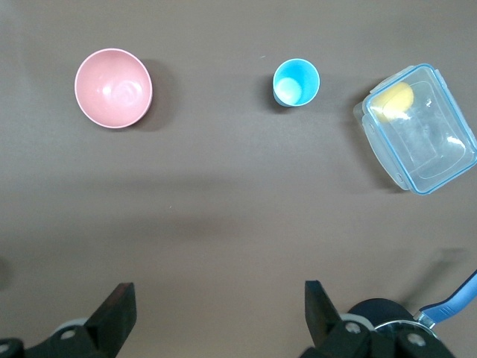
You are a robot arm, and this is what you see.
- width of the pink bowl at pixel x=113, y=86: 13.6 centimetres
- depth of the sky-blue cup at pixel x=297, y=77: 53.4 centimetres
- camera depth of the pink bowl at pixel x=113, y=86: 54.2 centimetres
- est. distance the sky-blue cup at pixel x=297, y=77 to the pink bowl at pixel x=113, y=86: 34.5 centimetres
